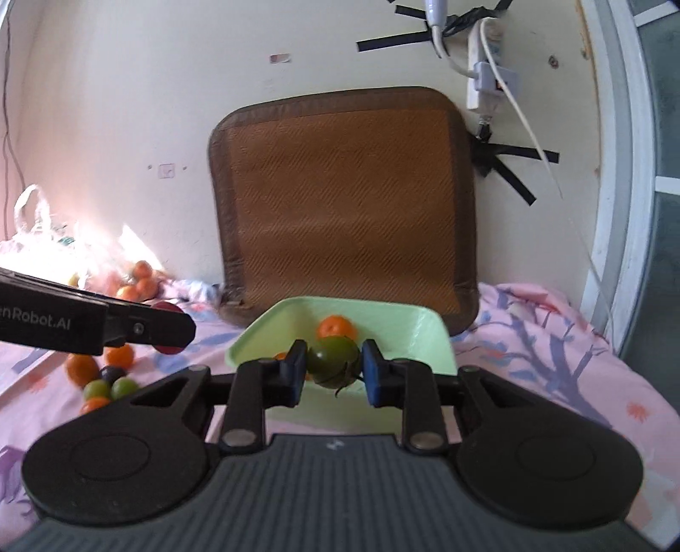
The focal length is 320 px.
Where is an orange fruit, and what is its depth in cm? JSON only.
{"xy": [336, 325], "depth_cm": 32.5}
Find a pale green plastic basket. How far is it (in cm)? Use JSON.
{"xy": [404, 330], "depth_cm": 33.4}
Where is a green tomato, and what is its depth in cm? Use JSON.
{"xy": [334, 357], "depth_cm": 13.7}
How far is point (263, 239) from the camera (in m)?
0.469
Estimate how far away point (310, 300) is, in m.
0.361
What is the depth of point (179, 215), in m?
0.488
